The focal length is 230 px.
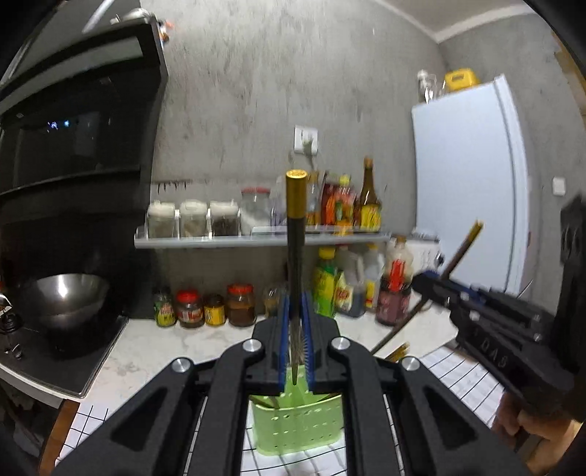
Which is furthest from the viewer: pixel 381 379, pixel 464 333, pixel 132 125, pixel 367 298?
pixel 367 298

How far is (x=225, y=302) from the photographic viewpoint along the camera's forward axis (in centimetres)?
69.3

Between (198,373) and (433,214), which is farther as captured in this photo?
(433,214)

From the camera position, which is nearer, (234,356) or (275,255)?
(234,356)

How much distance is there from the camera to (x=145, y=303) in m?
0.617

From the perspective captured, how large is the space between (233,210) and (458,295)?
56.8 cm

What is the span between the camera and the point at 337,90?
2.410 feet

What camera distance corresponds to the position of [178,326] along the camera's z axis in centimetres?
62.4

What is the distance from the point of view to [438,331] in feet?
1.936

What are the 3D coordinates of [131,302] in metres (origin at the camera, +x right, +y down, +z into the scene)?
(-0.538, 0.184, 0.598)

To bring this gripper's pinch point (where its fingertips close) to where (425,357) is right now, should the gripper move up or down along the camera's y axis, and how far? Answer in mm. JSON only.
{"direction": "down", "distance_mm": 259}

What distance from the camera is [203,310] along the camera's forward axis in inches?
25.75

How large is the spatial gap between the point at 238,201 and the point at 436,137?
866 millimetres

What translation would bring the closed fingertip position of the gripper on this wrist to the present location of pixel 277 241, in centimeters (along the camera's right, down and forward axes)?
(-3.9, -4.9, 47.6)

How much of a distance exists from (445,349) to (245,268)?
0.670m

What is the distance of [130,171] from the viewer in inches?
20.23

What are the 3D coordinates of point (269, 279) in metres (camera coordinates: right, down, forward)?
(-0.077, 0.109, 0.748)

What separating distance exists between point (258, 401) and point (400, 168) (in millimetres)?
990

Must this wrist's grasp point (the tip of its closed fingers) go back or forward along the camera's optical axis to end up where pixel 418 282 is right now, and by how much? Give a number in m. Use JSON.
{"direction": "forward", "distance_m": 0.024}

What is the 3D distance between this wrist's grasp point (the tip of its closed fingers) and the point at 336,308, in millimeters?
690

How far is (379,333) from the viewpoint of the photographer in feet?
2.081

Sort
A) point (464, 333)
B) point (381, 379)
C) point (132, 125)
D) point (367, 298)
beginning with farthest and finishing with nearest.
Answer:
point (367, 298), point (132, 125), point (464, 333), point (381, 379)

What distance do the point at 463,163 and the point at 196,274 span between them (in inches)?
41.65

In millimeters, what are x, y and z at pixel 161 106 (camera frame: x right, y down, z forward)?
(-434, -467, 546)

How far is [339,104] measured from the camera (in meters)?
0.747

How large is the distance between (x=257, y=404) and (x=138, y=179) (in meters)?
0.641

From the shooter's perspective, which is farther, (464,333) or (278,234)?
(278,234)
